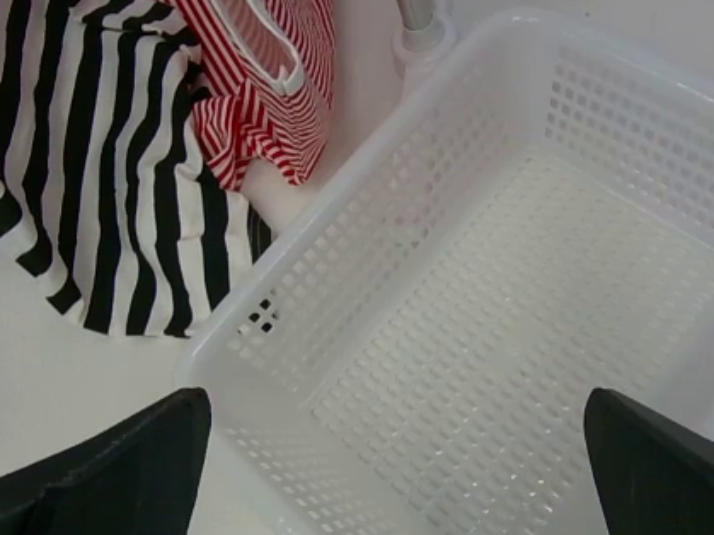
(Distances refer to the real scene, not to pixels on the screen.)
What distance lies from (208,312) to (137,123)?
0.594 feet

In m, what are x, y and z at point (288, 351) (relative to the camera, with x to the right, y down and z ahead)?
(-0.045, 0.057, 0.448)

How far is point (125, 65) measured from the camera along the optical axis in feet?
1.978

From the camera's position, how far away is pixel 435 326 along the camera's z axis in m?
0.474

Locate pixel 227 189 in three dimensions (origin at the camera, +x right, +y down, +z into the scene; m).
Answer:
(-0.106, -0.063, 0.568)

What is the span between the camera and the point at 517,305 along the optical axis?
18.22 inches

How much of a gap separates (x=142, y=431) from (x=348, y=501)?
0.299 meters

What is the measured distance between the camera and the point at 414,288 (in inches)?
19.29

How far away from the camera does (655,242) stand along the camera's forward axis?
45.3 centimetres

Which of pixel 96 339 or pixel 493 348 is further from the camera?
pixel 96 339

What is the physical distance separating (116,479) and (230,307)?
30.8cm

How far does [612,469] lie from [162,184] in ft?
1.578

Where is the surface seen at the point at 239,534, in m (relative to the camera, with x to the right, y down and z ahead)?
(-0.081, 0.185, 0.455)

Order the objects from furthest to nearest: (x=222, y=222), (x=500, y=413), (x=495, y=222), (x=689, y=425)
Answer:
(x=222, y=222), (x=495, y=222), (x=500, y=413), (x=689, y=425)

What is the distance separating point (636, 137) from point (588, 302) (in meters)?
0.113

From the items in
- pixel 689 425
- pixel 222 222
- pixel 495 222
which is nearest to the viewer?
pixel 689 425

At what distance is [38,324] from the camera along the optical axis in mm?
581

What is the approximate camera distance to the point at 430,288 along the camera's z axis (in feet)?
1.597

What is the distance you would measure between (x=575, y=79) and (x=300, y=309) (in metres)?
0.234

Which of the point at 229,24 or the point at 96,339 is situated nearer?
the point at 229,24

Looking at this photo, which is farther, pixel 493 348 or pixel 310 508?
pixel 493 348

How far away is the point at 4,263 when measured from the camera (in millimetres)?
621

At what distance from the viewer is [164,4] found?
65.6 centimetres
